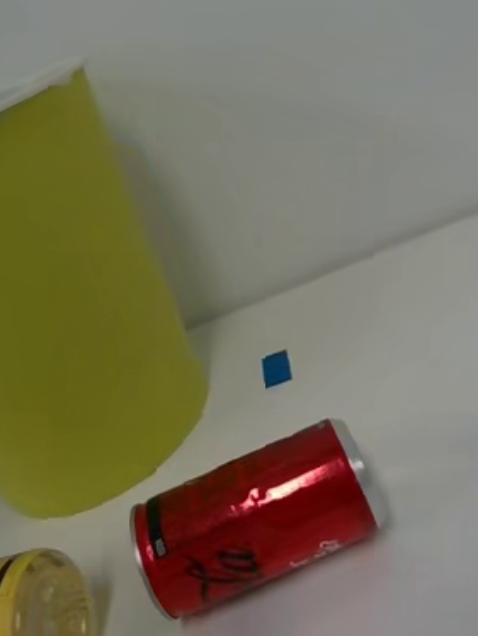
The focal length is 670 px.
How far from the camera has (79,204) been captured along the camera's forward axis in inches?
13.73

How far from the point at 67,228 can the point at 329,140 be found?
0.23 m

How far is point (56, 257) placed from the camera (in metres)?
0.34

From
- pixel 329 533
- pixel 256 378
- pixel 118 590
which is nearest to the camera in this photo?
pixel 329 533

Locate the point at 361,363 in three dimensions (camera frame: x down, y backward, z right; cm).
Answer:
(2.7, -42.4, 7.7)

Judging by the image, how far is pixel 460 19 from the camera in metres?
0.46

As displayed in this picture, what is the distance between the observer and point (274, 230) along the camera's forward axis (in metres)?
0.52

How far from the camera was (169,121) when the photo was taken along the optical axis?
1.547ft

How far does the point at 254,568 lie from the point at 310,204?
11.80 inches

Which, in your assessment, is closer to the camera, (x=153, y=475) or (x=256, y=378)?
(x=153, y=475)

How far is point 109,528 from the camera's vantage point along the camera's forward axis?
0.39m

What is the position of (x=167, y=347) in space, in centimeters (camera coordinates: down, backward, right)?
(1.8, -41.9, -4.4)

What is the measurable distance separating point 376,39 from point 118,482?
0.34 m

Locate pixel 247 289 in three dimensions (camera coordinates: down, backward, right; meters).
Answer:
(-0.024, -0.547, 0.007)

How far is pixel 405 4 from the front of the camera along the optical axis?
0.45 meters

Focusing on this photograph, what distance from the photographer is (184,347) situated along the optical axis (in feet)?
1.46

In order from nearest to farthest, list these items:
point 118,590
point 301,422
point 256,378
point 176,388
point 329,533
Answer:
point 329,533, point 118,590, point 301,422, point 176,388, point 256,378

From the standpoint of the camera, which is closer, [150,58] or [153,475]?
[153,475]

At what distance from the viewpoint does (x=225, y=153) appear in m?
0.49

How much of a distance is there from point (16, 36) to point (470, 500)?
39.4 cm

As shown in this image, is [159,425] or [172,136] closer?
[159,425]

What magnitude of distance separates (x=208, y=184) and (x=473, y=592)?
0.33 metres

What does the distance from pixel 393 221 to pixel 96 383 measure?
0.28 meters
